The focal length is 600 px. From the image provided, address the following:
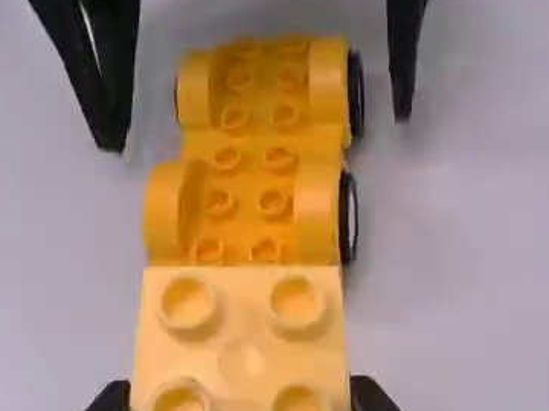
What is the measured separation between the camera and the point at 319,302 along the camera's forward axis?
0.304ft

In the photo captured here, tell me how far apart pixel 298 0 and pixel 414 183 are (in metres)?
0.106

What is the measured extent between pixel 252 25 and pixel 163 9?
0.154ft

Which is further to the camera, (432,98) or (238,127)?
(432,98)

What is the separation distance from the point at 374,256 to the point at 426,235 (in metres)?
0.017

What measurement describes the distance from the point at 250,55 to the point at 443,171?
0.074 m

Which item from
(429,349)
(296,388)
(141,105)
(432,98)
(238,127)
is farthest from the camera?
(141,105)

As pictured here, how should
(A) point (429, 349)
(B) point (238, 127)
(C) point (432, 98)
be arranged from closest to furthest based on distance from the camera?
(A) point (429, 349), (B) point (238, 127), (C) point (432, 98)

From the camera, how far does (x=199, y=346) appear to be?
0.092m

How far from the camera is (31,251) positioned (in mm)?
209

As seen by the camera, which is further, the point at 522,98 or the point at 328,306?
the point at 522,98

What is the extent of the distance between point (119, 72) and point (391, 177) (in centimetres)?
10.1

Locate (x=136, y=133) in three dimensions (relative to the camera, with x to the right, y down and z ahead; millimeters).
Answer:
(-54, -28, 230)

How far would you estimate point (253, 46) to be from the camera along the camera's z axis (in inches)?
8.06

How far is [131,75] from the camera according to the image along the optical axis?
0.218m

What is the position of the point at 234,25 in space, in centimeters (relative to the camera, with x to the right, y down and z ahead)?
(-1.7, -7.7, 25.3)

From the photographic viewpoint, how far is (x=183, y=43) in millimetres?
254

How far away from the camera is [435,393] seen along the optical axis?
0.157 metres

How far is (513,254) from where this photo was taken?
174mm

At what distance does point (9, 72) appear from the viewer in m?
0.268

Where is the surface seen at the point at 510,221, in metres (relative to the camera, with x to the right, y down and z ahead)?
(0.069, 0.005, 0.180)

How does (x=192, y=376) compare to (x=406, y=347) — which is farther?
(x=406, y=347)

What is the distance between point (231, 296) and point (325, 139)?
0.320ft
